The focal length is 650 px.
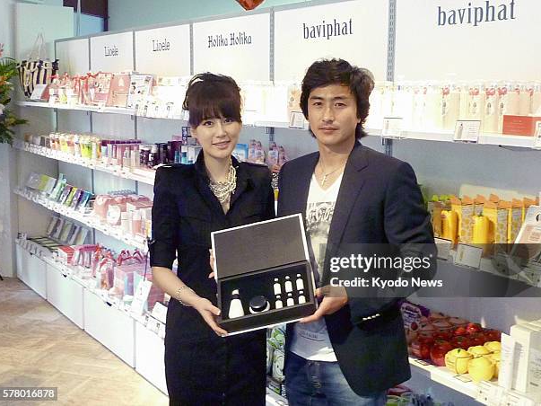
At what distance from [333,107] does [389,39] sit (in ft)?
4.03

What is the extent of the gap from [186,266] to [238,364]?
0.39 m

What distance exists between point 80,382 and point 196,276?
101 inches

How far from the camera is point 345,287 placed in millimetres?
2028

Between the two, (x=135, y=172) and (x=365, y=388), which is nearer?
(x=365, y=388)

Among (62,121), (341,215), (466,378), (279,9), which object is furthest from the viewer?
(62,121)

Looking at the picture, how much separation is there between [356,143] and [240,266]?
1.81 ft

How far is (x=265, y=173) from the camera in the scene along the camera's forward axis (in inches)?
93.2

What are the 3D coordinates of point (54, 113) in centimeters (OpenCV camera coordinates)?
(-230, -95, 691)

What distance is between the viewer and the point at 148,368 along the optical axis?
4433 mm

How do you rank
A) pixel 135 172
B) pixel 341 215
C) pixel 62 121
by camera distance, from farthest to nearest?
1. pixel 62 121
2. pixel 135 172
3. pixel 341 215

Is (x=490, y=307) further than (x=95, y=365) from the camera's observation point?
No

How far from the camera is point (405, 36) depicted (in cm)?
301

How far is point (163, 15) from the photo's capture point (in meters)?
10.4

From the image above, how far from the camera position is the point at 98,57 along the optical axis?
6069 millimetres

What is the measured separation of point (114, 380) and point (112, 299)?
0.66m

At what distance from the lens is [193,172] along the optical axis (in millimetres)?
2299

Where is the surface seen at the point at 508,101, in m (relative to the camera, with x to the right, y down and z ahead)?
(0.84, -0.36, 2.30)

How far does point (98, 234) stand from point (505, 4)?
15.4 ft

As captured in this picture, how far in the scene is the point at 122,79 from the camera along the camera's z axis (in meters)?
4.88

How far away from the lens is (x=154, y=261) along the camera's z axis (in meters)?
2.28

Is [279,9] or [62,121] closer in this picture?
[279,9]

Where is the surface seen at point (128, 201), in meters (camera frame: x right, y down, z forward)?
(-1.11, -0.01, 5.07)
